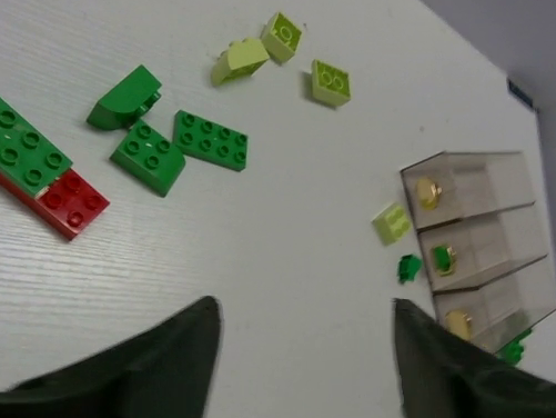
- The gripper's maximum opening is 0.09 meters. Is the small green brick at (147, 155) narrow enough to go between the fingers?
Options: No | Yes
- Yes
- In the camera's frame, what displacement brings the small green brick at (147, 155) to where the dark green lego at (201, 138) is? Give left/right, up/down and forward/back.
Options: right: 0.028 meters, up: 0.023 meters, forward: 0.042 meters | right: 0.028 meters, down: 0.023 meters, forward: 0.042 meters | left: 0.028 meters, up: 0.023 meters, forward: 0.042 meters | left: 0.028 meters, down: 0.023 meters, forward: 0.042 meters
- right: 0.028 meters, up: 0.023 meters, forward: 0.042 meters
